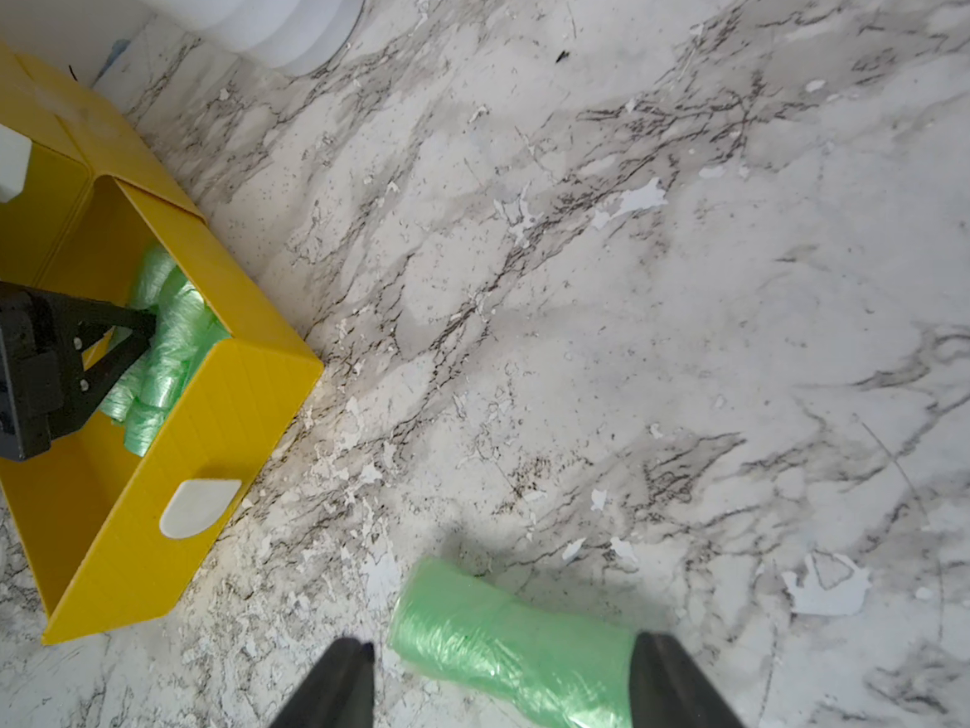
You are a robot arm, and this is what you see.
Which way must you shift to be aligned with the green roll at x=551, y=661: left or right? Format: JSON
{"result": "right"}
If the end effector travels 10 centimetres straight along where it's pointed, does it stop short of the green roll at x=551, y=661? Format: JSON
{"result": false}
